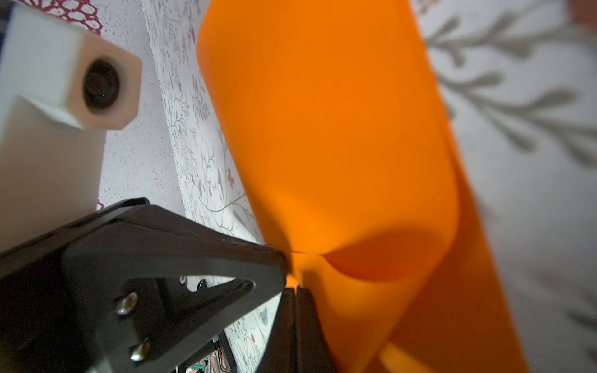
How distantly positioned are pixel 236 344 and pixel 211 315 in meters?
0.269

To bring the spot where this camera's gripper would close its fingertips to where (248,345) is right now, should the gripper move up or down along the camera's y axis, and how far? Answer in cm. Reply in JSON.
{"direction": "down", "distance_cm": 11.5}

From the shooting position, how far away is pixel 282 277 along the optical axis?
9.7 centimetres

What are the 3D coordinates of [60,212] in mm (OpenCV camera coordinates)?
(-102, 13, 90)

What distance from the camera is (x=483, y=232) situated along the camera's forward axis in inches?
1.45

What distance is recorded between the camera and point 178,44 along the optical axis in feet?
0.682

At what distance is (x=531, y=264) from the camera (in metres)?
0.033

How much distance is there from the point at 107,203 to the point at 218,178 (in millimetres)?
516

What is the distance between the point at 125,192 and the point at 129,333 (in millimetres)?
583

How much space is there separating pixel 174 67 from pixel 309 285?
0.936ft

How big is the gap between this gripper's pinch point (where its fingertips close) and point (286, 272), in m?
0.012

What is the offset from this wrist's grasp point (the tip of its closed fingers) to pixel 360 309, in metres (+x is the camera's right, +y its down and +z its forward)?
(0.021, -0.013, -0.029)

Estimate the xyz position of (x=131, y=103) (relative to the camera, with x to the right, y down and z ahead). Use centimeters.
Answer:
(-7.3, -3.2, 9.1)

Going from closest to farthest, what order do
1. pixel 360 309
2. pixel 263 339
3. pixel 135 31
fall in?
pixel 360 309 → pixel 263 339 → pixel 135 31

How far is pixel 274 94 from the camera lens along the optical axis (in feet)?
0.253

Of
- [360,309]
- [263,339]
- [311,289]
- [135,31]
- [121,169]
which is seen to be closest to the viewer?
[360,309]

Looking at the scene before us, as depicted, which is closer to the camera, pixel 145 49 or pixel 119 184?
pixel 145 49

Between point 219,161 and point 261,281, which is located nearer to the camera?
point 261,281

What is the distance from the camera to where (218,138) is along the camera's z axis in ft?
0.530

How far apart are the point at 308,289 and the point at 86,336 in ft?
0.264

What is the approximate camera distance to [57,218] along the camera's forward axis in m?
0.089

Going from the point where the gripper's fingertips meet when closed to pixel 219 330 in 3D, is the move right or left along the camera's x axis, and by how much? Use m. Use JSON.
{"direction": "left", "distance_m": 0.035}

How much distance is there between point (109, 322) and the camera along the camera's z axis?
0.075 meters

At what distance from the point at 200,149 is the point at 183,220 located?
0.138 meters

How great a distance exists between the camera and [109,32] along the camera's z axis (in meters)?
0.435

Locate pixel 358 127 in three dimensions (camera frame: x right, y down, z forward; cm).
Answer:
(1.5, -1.3, 5.3)

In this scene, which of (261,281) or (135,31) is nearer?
(261,281)
